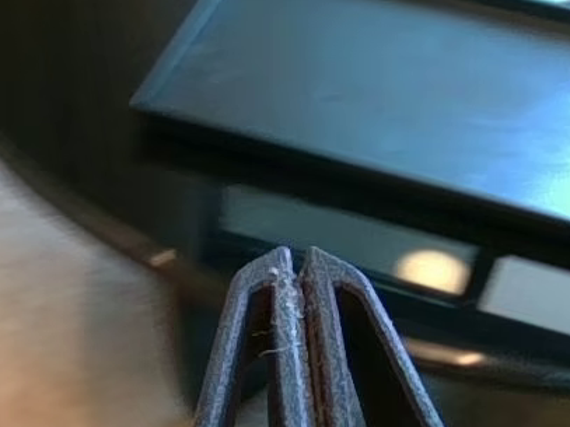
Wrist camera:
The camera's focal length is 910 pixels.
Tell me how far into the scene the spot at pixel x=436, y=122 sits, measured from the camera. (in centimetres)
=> 62.0
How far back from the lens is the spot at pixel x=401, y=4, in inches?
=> 28.6
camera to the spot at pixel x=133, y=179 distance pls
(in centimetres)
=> 55.6
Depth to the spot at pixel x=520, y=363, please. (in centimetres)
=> 48.5
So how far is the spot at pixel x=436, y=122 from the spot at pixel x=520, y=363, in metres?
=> 0.194
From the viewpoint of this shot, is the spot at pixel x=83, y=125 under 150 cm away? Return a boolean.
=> true
